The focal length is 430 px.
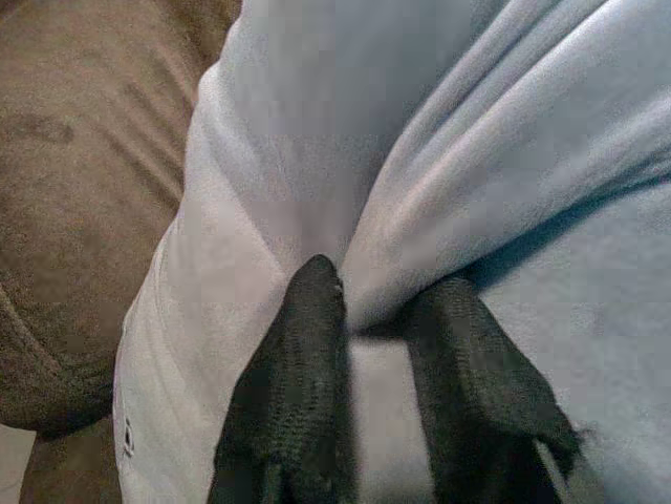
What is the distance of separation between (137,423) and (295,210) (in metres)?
0.132

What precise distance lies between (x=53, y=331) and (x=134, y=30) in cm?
25.5

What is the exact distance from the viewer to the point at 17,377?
0.300m

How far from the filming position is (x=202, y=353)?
0.133m

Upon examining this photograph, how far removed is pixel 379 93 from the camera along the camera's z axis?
0.083 m

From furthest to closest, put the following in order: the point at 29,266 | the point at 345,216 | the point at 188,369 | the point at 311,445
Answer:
the point at 29,266 → the point at 188,369 → the point at 345,216 → the point at 311,445

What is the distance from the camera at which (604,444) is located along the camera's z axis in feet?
0.222

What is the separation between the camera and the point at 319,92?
0.296 feet

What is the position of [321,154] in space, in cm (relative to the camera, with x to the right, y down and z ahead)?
(-0.4, -2.3, 9.7)

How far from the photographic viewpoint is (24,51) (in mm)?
304

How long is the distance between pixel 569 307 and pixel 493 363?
0.021 metres

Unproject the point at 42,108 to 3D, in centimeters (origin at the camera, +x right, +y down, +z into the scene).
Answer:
(-21.4, -10.5, 30.1)

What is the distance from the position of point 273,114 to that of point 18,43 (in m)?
0.318

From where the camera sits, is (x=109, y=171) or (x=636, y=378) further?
(x=109, y=171)

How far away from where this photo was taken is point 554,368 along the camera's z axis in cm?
7.4

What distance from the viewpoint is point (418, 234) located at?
0.250ft

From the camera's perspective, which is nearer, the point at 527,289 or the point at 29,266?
the point at 527,289

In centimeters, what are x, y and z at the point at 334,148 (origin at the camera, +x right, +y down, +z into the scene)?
(-0.1, -2.3, 9.4)

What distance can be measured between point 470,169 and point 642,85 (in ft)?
0.092

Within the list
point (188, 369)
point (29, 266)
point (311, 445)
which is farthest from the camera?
point (29, 266)

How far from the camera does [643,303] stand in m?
0.072

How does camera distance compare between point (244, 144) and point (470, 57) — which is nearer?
point (470, 57)

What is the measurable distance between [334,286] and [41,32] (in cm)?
35.7
